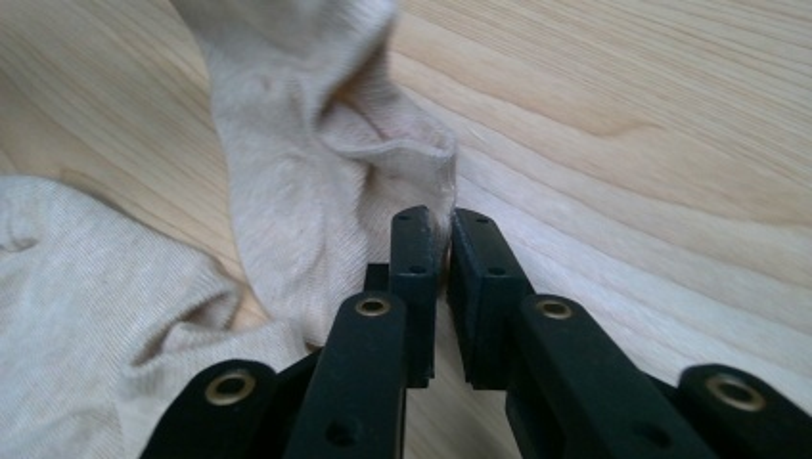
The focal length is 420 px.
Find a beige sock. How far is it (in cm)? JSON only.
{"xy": [339, 153], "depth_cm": 11.4}
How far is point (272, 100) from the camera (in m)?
0.149
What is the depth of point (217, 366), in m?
0.061
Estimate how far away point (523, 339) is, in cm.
6.5
